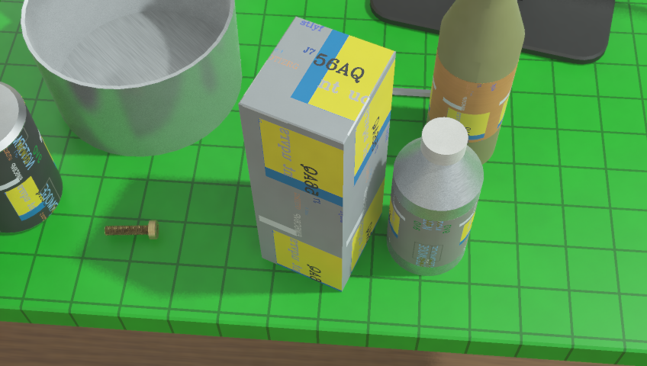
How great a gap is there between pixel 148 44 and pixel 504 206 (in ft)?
1.148

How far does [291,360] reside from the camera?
1473mm

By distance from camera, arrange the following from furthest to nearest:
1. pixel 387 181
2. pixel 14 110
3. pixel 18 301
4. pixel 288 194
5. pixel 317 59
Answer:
1. pixel 387 181
2. pixel 18 301
3. pixel 14 110
4. pixel 288 194
5. pixel 317 59

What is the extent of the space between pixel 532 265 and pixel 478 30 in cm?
19.6

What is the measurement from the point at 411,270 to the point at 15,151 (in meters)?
0.306

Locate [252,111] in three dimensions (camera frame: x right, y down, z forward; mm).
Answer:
(-42, -42, 525)

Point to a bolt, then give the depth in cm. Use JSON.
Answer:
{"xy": [135, 229], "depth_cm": 69.8}

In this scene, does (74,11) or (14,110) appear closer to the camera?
(14,110)

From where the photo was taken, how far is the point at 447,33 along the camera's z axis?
62.5 centimetres

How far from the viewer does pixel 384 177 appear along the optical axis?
26.14 inches

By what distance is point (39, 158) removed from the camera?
0.669 m

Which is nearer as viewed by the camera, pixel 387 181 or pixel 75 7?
pixel 387 181

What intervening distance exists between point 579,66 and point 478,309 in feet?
0.853

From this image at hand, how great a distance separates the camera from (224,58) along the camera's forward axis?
712 mm

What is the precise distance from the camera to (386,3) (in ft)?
2.697

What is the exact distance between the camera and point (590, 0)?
82.1 centimetres

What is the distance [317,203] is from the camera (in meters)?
0.580

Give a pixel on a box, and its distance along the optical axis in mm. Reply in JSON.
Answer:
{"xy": [318, 149], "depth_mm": 525}

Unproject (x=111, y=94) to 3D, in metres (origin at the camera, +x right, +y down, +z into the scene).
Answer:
(-0.161, -0.067, 0.672)
